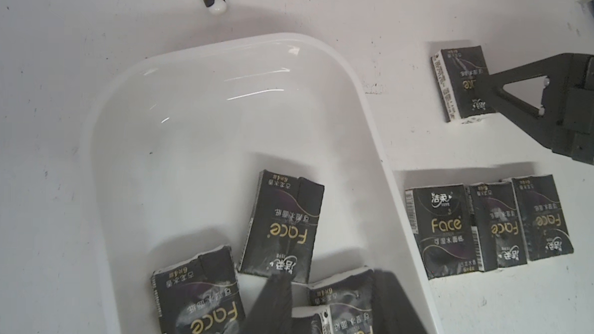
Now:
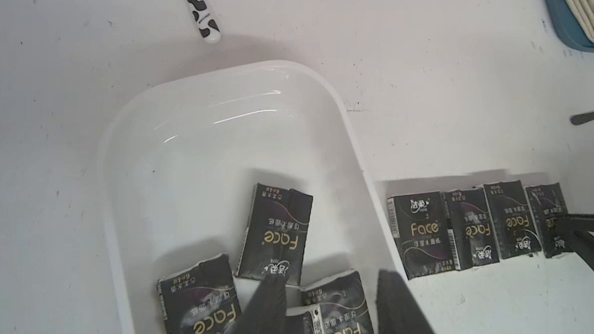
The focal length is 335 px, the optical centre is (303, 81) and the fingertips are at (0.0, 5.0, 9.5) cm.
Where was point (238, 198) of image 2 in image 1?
[243, 185]
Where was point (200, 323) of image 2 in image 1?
[198, 322]
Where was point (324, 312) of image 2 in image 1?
[334, 314]
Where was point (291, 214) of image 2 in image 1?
[299, 205]
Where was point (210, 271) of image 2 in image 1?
[209, 264]
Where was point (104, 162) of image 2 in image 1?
[89, 143]
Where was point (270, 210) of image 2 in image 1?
[277, 200]
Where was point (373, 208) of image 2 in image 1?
[391, 201]
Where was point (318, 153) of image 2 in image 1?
[331, 138]
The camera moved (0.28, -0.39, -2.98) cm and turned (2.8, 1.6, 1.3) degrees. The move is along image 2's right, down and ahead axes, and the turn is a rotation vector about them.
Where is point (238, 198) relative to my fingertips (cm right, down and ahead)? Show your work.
Same point in image 1: (243, 185)
Lens distortion: small
Corrected for the turn = (243, 185) rotated by (-2.8, -1.6, -1.3) degrees = (235, 205)
Parallax in y = 205 - 198 = 7 px, too small to triangulate
Estimated depth ~ 27.7 cm
Right of the camera ~ -5.4 cm
Down from the camera ~ 9.1 cm
From the fingertips = (right, down, depth) - fingertips = (-5.4, 9.1, 27.7) - (0.0, 5.0, 9.5) = (-5.4, 4.1, 18.2) cm
Between the fingers? no
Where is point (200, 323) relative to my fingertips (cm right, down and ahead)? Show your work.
Same point in image 1: (198, 322)
Lens distortion: small
Corrected for the turn = (198, 322) rotated by (-2.8, -1.6, -1.3) degrees = (189, 353)
Parallax in y = 353 - 323 = 30 px
Pixels from centre = 353 - 81 = 272 px
Depth = (focal length * move down - pixels from centre * move ahead) / parallax = (335 * (-0.39) - 272 * (-2.98)) / 30 = (-130.65 - (-810.56)) / 30 = 679.91 / 30 = 22.7 cm
Right of the camera ~ -7.0 cm
Down from the camera ~ 15.4 cm
From the fingertips = (right, down, depth) - fingertips = (-7.0, 15.4, 22.7) - (0.0, 5.0, 9.5) = (-7.0, 10.4, 13.2) cm
Between the fingers? no
